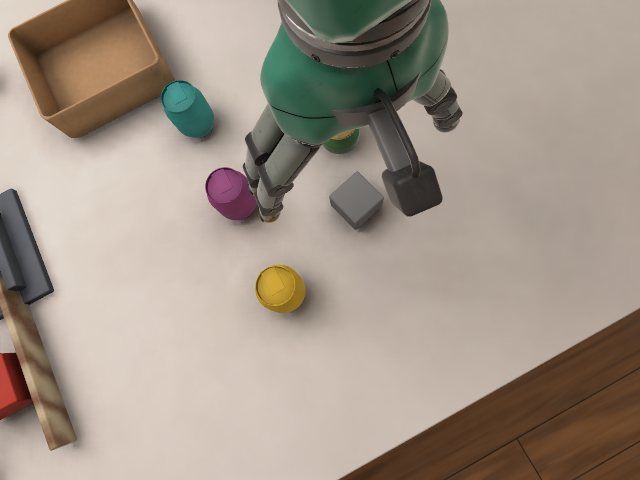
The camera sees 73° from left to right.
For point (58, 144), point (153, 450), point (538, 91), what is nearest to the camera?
point (153, 450)

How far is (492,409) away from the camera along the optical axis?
109.5cm

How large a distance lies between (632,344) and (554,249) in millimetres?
910

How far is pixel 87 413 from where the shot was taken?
0.435 m

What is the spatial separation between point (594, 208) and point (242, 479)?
1.443 ft

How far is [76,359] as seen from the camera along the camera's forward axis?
44.8 cm

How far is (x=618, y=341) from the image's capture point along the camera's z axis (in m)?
1.107

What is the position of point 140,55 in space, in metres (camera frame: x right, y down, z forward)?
(-0.216, -0.222, 0.519)

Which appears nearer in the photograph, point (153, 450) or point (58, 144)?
point (153, 450)

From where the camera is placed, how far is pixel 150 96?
49.9 cm

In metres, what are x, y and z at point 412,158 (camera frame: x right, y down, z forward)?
(0.036, -0.032, 0.169)

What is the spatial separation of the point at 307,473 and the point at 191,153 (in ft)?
1.164

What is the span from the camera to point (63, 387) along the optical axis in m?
0.443

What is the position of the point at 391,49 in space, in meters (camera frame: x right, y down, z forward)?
(0.027, -0.071, 0.160)

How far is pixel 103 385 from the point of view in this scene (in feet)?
1.444

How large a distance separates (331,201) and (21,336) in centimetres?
33.7

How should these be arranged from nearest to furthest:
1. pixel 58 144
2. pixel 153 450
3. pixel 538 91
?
pixel 153 450
pixel 538 91
pixel 58 144

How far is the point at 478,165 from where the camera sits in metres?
0.460

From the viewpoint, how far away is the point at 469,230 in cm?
44.5

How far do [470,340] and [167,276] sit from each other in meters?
0.317

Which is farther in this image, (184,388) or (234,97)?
(234,97)

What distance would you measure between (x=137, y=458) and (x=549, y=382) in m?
1.030
